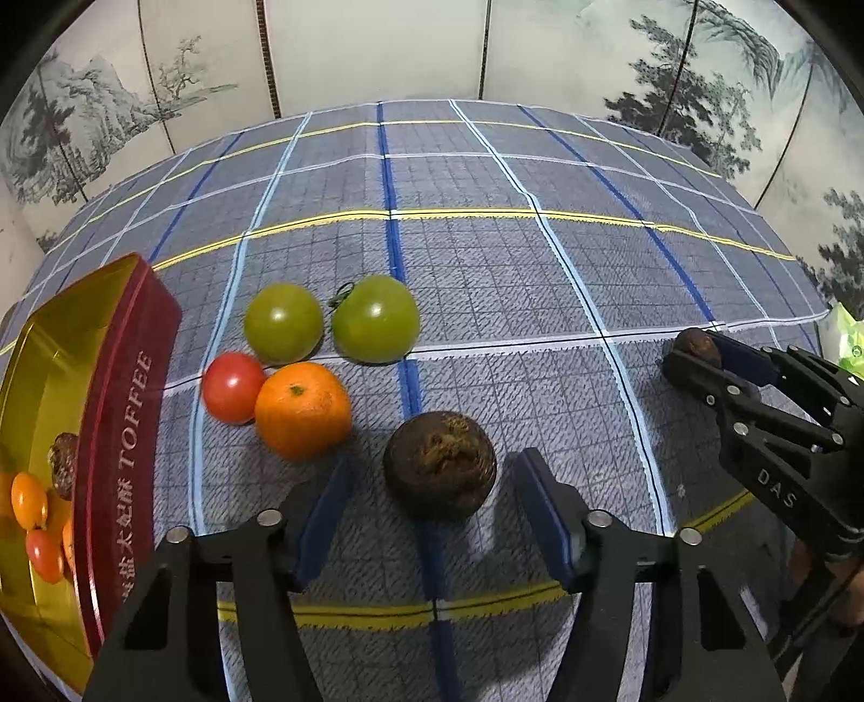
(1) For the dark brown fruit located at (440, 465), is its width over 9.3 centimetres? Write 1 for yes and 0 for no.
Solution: 0
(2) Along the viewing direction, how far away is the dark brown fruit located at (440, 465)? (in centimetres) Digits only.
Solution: 10.1
